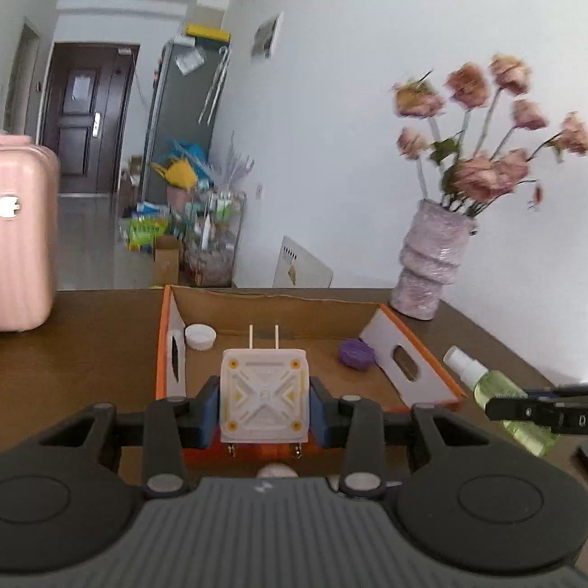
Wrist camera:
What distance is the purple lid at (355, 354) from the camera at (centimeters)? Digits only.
46.7
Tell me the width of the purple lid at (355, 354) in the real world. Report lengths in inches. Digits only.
2.3
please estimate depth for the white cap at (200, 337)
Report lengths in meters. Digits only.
0.438
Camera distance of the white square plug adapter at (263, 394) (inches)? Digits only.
5.2
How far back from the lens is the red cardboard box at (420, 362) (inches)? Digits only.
16.3
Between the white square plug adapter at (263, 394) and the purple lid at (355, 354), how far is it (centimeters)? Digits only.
36.1
